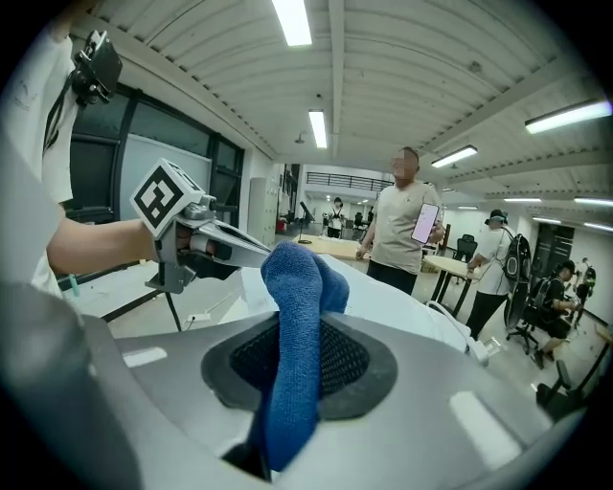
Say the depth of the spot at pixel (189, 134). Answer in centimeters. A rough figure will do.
168 centimeters

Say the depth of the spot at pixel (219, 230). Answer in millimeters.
170 millimeters

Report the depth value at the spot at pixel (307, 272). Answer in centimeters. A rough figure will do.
10 centimeters

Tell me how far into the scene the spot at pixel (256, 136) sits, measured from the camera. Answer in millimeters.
2787 millimeters

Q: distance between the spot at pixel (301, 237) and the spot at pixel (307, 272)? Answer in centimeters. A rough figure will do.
201 centimeters

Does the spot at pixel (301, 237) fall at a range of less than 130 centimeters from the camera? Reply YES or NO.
NO

